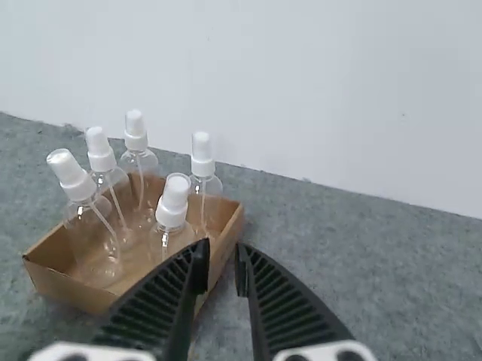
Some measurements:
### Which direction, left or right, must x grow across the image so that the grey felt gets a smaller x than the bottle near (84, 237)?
left

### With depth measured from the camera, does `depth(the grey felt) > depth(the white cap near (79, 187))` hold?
yes

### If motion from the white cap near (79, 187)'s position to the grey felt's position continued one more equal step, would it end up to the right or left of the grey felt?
right

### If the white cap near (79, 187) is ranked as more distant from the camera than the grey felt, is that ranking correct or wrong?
wrong

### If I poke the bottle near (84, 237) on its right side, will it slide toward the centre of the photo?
no

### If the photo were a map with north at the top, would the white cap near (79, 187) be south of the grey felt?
no

